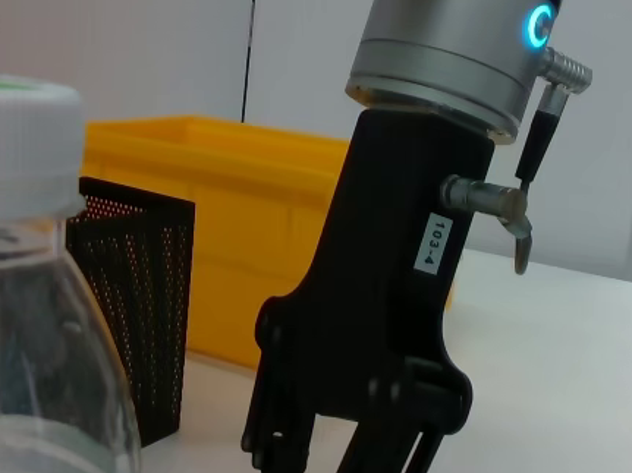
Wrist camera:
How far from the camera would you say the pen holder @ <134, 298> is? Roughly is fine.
About 38cm
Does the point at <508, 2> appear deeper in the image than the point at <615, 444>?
No
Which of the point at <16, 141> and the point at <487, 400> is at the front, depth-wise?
The point at <16, 141>
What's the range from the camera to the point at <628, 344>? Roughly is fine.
About 62cm
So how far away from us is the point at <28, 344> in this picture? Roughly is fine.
About 14cm
